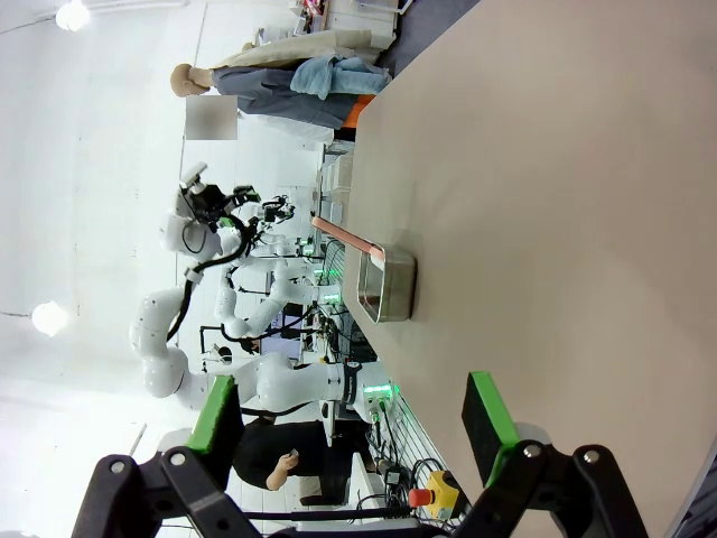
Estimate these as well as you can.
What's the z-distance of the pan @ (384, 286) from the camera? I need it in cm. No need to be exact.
About 61 cm
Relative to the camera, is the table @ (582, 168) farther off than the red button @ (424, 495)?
Nope
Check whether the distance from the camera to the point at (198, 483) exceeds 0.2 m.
Nope
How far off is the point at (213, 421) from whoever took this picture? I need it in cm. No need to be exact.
About 11 cm
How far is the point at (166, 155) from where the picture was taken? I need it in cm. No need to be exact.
About 433 cm
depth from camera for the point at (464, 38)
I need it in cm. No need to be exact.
About 48 cm
